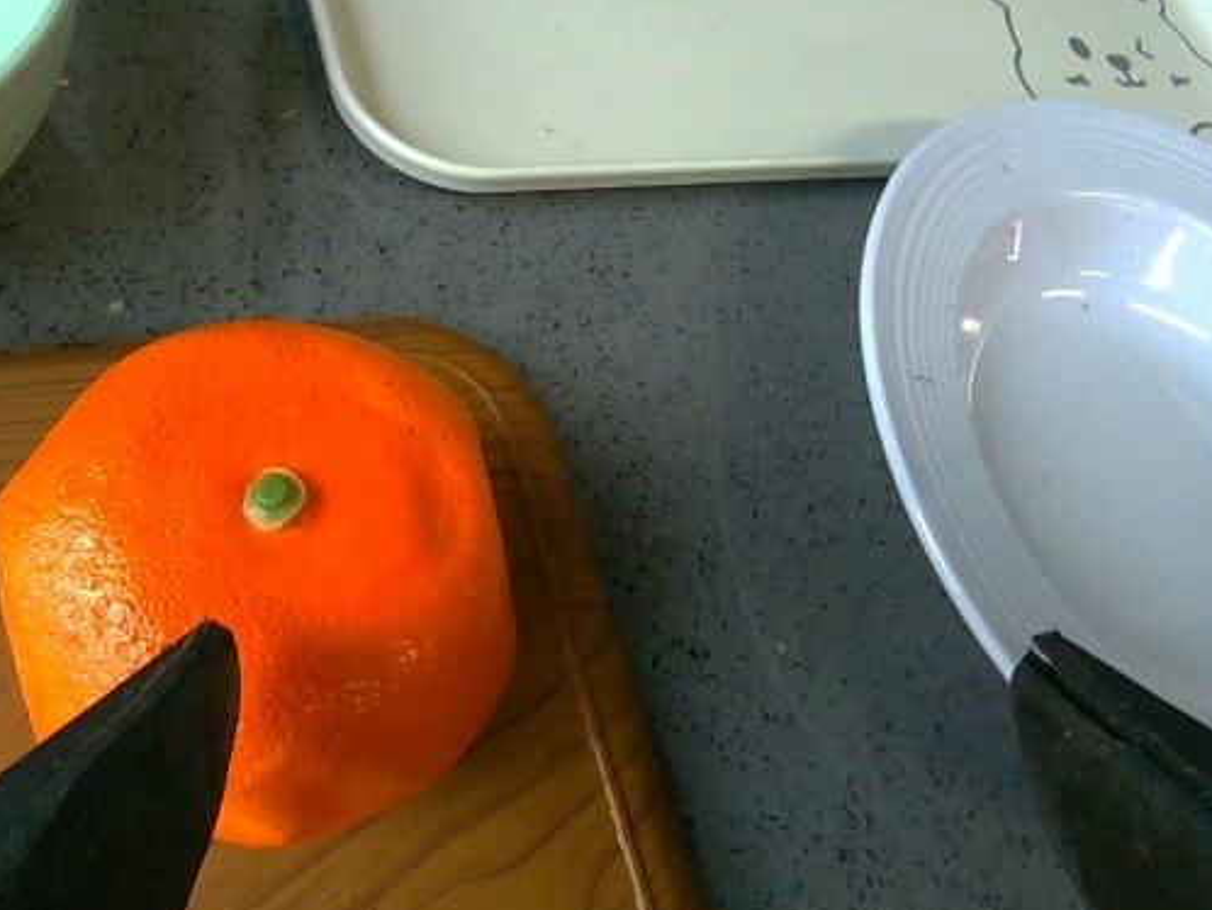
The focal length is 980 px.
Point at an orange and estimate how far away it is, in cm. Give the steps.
Pixel: (366, 604)
Edges: (202, 330), (304, 838)
Size in the image = √((304 − 202)² + (838 − 330)²) = 518 px
True size ≈ 7.2 cm
Depth = focal length × true size / size in the image = 980 × 7.2 / 518 = 13.6 cm
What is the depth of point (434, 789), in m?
0.169
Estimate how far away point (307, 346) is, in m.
0.140
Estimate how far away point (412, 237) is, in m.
0.232
